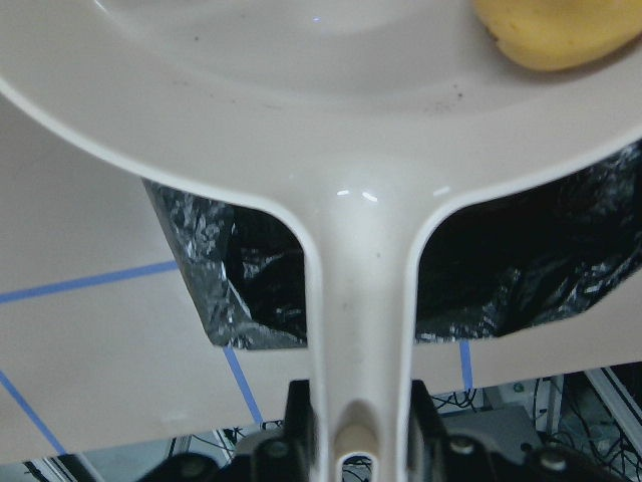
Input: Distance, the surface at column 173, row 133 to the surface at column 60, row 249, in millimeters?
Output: 311 mm.
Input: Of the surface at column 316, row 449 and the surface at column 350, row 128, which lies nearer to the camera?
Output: The surface at column 316, row 449.
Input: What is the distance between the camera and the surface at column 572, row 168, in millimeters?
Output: 131 mm.
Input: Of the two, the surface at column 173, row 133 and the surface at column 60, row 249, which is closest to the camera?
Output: The surface at column 173, row 133.
